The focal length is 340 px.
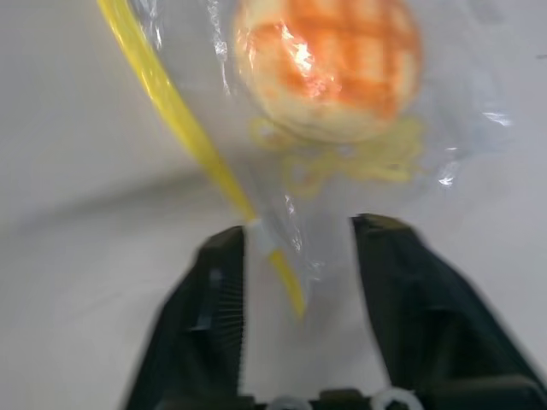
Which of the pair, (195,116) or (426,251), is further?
(195,116)

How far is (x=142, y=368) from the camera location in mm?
62

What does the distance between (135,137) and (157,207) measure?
0.030 metres

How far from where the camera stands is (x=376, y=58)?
129 millimetres

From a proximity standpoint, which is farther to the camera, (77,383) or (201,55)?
(201,55)

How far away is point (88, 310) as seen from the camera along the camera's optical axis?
11.5 cm

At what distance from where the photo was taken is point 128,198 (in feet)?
0.419

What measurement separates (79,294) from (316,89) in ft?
0.382

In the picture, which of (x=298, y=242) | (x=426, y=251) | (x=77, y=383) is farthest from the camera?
(x=298, y=242)

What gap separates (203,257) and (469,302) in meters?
0.059

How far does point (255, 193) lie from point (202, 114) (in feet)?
0.133

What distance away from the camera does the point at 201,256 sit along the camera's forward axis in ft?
0.277

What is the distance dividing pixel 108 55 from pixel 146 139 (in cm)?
3.9

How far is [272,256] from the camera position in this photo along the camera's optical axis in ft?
0.447

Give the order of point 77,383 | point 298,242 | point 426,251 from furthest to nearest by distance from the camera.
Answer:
point 298,242 > point 77,383 > point 426,251

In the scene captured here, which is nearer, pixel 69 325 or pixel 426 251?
pixel 426 251

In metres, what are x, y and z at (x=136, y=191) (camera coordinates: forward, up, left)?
(0.129, 0.005, 0.051)

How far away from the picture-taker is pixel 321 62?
13.0 centimetres

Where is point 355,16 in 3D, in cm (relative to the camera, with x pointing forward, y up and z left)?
(12.5, 7.0, -3.2)

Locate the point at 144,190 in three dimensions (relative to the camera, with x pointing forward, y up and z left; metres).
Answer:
(0.130, 0.006, 0.048)

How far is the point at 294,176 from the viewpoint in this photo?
0.496 feet

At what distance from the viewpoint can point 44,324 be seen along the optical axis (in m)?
0.111

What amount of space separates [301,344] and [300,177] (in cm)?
7.0
